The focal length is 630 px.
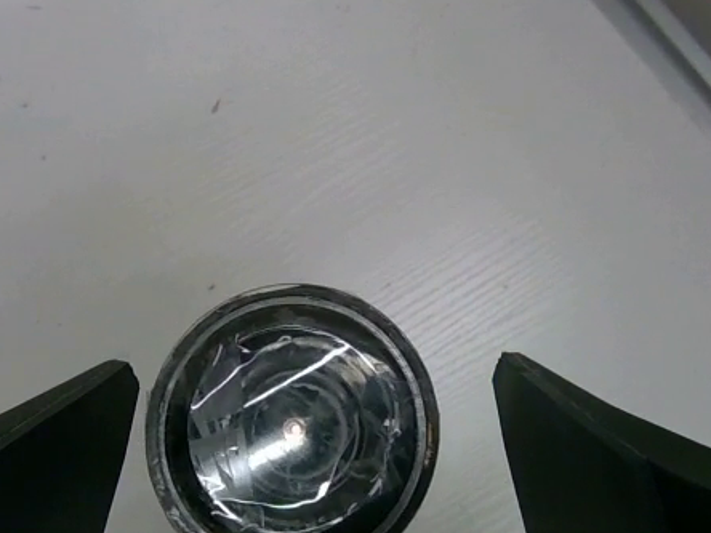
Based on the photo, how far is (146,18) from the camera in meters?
0.32

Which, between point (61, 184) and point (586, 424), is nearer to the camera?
point (586, 424)

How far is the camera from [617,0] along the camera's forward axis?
32.2 cm

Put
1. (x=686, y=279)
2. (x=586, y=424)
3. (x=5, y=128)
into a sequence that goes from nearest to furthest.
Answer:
(x=586, y=424), (x=686, y=279), (x=5, y=128)

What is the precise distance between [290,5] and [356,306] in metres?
0.23

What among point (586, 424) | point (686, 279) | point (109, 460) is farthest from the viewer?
point (686, 279)

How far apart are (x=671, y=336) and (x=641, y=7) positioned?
167 millimetres

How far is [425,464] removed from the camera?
13.2cm

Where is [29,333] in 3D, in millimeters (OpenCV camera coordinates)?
(-144, 30, 272)

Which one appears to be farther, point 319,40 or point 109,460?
point 319,40

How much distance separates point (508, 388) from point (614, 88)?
0.717 ft

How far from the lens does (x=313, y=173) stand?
293 mm

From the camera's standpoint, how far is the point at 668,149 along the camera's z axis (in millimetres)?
295

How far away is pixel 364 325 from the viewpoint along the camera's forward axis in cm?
14.1

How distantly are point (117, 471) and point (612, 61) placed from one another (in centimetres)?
28.6

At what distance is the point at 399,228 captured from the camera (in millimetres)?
285

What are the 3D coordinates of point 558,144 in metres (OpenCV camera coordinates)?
(0.094, -0.056, 0.297)

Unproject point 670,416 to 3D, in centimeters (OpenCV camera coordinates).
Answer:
(12.9, 6.2, 25.9)

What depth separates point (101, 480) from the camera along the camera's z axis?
4.90 inches

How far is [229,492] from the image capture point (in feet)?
0.42

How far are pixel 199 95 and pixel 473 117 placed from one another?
13.2cm

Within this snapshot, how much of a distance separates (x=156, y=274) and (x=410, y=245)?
0.375 ft

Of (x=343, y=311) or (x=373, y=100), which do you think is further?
(x=373, y=100)
